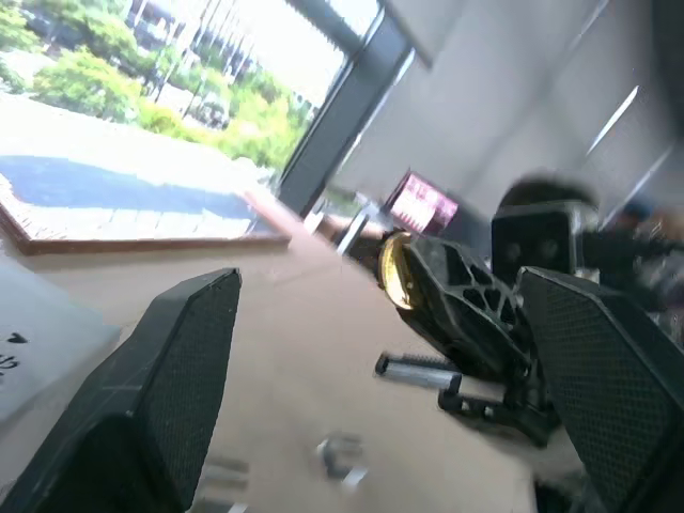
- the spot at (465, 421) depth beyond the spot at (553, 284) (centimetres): 6.3
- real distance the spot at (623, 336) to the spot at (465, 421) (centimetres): 9.7
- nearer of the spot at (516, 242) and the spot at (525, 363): spot at (525, 363)
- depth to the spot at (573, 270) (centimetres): 17.9
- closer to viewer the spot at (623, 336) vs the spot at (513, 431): spot at (623, 336)
